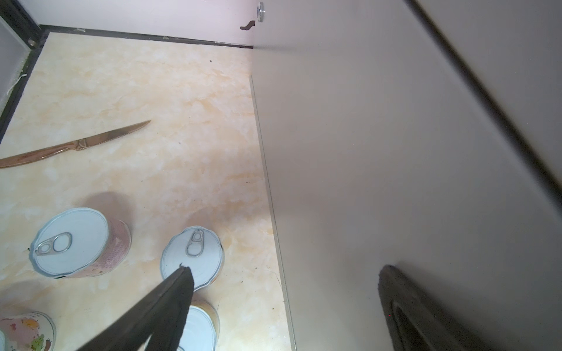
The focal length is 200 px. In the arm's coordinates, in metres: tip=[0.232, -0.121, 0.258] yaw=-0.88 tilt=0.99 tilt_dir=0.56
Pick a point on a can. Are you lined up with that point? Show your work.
Can: pixel (80, 245)
Where the gripper would land if lowered vertically: (250, 282)
Gap right in the image ≈ -0.207 m
Gap up in the image ≈ 0.037 m
Image right, in the arm's axes = (cos(yaw), sin(yaw)) = (cos(-0.88), sin(-0.88)) = (0.637, -0.771)
Image up, in the arm's axes = (-sin(yaw), cos(yaw)) = (0.771, 0.637)
Move = gap right × image right + gap up × image up = -0.207 × (0.637, -0.771) + 0.037 × (0.771, 0.637) = (-0.103, 0.183) m
New position = tip + move = (0.232, -0.121) + (-0.103, 0.183) = (0.129, 0.062) m
Length of the move = √((-0.103)² + 0.183²) = 0.210 m
Lined up (within 0.02 m)? 0.210 ≥ 0.02, so no
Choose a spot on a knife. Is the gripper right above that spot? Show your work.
Knife: pixel (80, 144)
Where the gripper would land if lowered vertically: (250, 282)
Gap right in the image ≈ -0.304 m
Gap up in the image ≈ 0.196 m
Image right, in the arm's axes = (cos(yaw), sin(yaw)) = (cos(-0.88), sin(-0.88)) = (0.637, -0.771)
Image up, in the arm's axes = (-sin(yaw), cos(yaw)) = (0.771, 0.637)
Move = gap right × image right + gap up × image up = -0.304 × (0.637, -0.771) + 0.196 × (0.771, 0.637) = (-0.043, 0.359) m
New position = tip + move = (0.232, -0.121) + (-0.043, 0.359) = (0.189, 0.238) m
Length of the move = √((-0.043)² + 0.359²) = 0.362 m
Lined up (within 0.02 m)? 0.362 ≥ 0.02, so no
